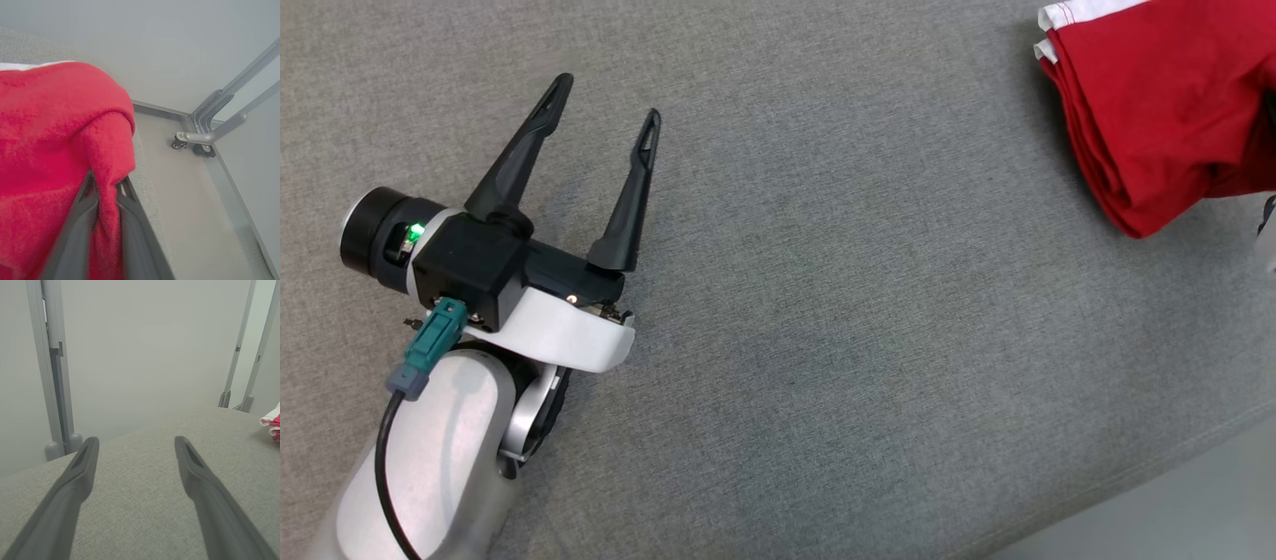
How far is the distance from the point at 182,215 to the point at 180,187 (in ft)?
0.373

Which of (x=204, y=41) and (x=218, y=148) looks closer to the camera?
(x=204, y=41)

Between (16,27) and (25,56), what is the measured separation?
36.2cm

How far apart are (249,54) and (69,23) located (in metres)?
0.625

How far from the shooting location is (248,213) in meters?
0.723

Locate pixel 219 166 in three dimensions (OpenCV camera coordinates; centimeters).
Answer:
(34.1, 12.0, 90.9)

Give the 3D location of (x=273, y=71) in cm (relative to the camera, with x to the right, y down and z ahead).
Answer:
(49.3, -25.2, 82.2)

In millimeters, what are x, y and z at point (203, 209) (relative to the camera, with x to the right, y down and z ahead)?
(229, 256, 737)

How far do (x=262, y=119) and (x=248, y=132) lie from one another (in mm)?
61

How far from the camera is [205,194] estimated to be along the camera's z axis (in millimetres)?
793

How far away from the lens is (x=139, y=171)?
8.48 inches

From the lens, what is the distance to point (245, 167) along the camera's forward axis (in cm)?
76.4

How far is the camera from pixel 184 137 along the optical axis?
849 mm

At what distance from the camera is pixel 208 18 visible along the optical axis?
0.618 meters

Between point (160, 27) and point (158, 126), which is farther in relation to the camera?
point (158, 126)

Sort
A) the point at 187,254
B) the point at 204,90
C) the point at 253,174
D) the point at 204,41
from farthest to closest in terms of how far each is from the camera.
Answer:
the point at 204,90 → the point at 253,174 → the point at 204,41 → the point at 187,254

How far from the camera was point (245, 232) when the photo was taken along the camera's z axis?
2.555ft

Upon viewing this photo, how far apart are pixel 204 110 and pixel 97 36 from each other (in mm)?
586

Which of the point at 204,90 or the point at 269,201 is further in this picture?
the point at 204,90

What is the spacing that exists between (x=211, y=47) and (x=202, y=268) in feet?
2.285

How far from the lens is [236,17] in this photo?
2.097 ft

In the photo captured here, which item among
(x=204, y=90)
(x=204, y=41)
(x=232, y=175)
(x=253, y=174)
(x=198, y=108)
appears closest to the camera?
(x=204, y=41)

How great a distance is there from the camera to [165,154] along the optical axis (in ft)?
2.654
